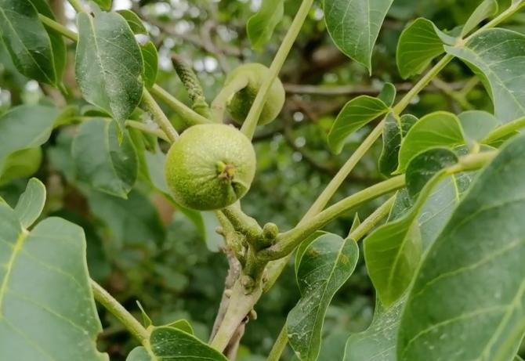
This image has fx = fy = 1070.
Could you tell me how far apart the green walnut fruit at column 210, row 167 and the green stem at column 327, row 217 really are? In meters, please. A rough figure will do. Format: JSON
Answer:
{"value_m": 0.05}
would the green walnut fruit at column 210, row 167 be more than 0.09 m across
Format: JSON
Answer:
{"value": false}
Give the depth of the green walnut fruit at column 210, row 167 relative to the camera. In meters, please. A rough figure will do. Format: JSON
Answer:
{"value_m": 0.45}
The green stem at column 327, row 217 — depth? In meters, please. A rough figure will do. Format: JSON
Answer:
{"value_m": 0.44}
